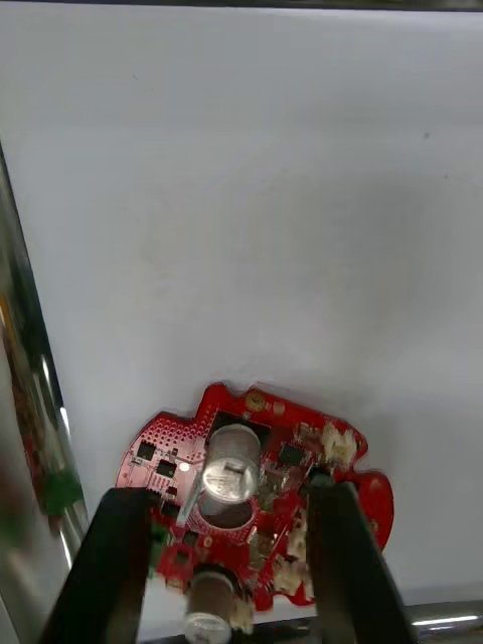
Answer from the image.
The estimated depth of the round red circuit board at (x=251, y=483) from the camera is 10.4 centimeters.
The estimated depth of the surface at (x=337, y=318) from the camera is 11.3 centimeters.
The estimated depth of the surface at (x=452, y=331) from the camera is 11.8 centimeters.
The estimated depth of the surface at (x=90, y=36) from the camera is 8.2 centimeters.
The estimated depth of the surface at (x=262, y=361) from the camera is 11.6 centimeters.
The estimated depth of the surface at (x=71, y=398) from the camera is 11.6 centimeters.
